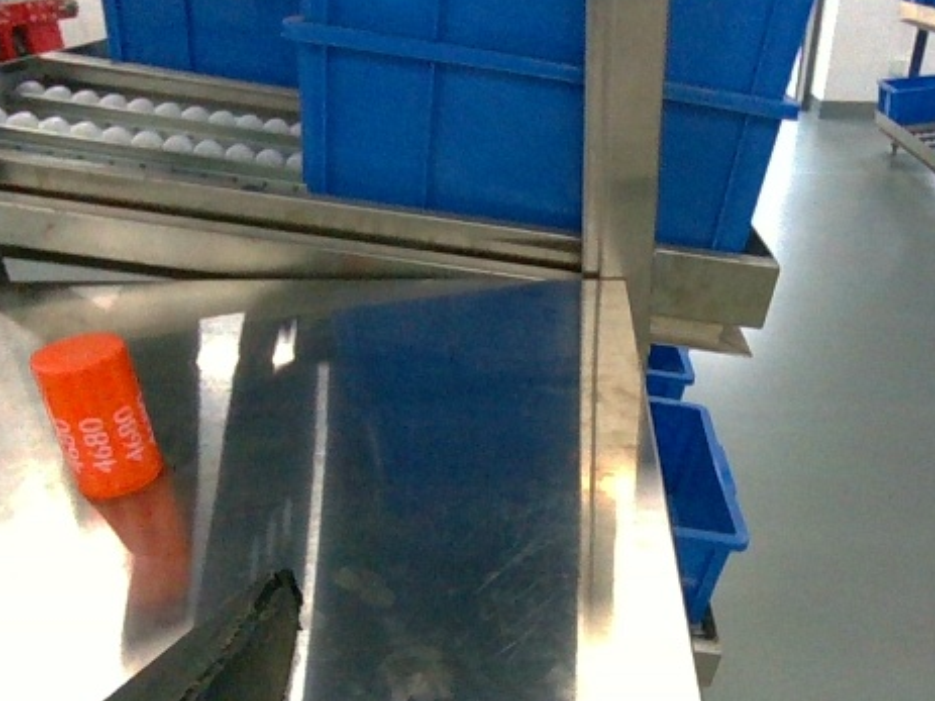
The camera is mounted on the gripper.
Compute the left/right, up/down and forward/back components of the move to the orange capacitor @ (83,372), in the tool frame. left: 256 millimeters, down: 123 millimeters and forward: 289 millimeters
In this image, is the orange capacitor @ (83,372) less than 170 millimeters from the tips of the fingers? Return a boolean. false
